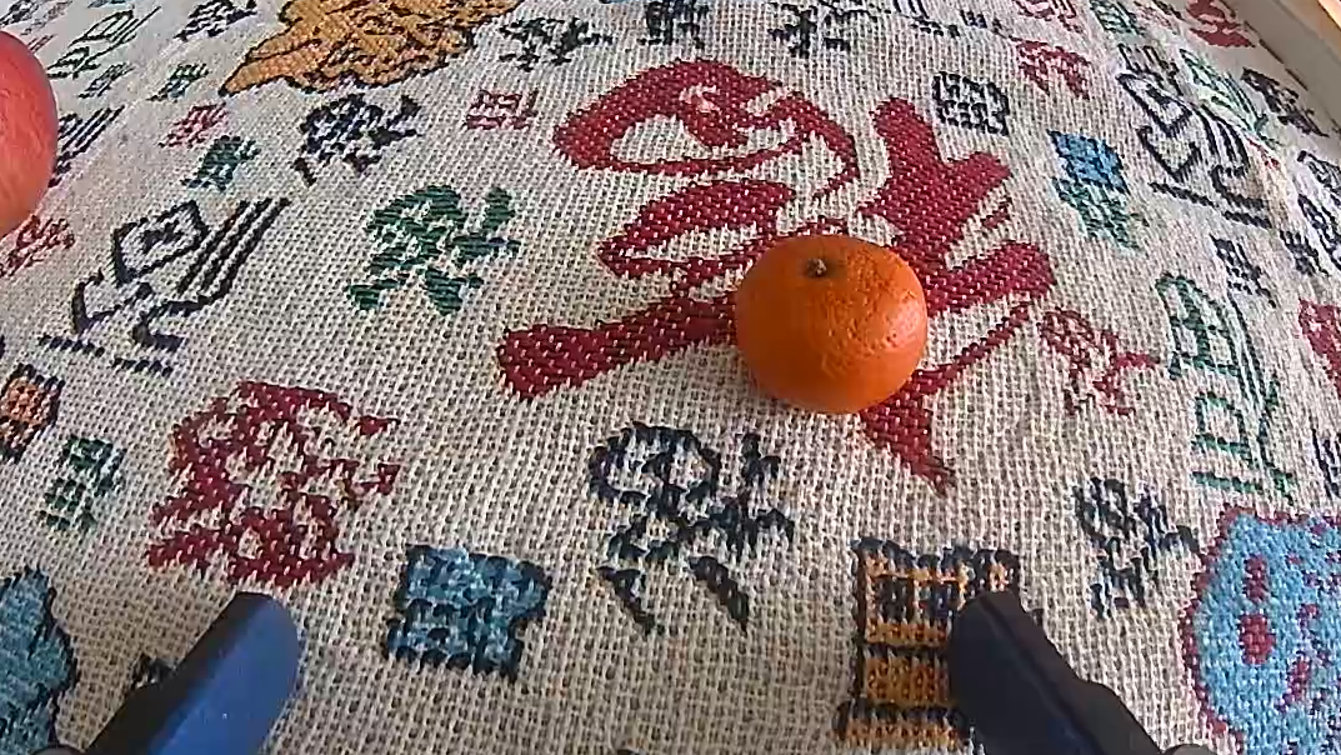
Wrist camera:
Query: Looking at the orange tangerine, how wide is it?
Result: 3.4 cm
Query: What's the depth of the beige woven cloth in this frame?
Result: 19.2 cm
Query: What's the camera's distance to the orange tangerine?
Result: 12.0 cm
